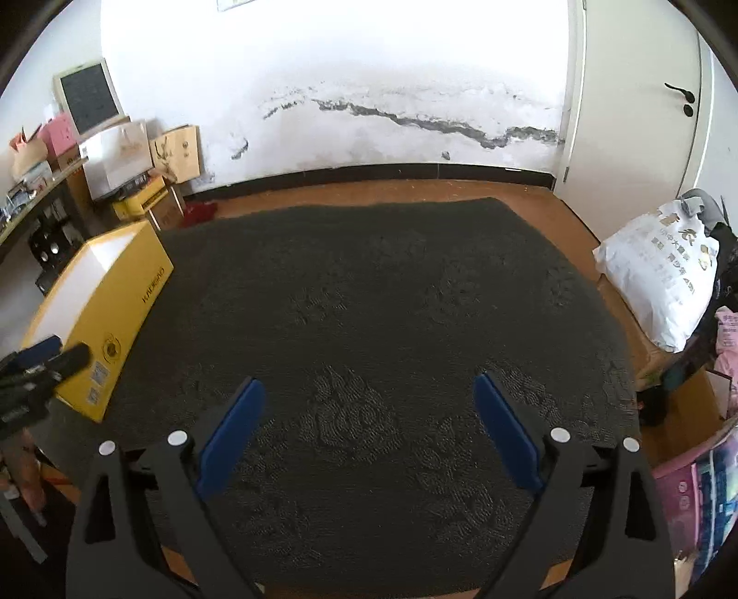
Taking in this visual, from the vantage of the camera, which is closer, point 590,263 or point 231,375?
point 231,375

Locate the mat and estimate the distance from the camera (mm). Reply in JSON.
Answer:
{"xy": [391, 299], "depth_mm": 341}

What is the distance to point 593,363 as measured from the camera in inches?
9.92

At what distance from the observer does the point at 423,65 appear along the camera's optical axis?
106.1 cm

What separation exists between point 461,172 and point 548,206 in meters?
0.569

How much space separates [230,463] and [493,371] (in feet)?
0.844

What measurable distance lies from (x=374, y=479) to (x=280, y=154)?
5.521 ft

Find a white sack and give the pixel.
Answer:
(659,281)

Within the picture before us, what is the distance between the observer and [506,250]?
395 millimetres

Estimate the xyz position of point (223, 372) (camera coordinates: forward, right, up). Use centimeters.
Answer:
(28.0, -16.5, -7.9)

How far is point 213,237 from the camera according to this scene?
0.477 meters

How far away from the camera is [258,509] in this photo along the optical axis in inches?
7.16

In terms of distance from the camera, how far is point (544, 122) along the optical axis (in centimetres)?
121.2

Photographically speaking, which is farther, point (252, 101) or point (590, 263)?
point (252, 101)

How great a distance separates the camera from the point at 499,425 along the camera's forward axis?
88 millimetres

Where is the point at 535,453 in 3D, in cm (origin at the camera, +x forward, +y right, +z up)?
(6.3, 4.8, -4.4)

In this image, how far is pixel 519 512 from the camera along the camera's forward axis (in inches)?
6.51

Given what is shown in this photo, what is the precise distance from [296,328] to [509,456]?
10.90 inches

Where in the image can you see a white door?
(637, 101)
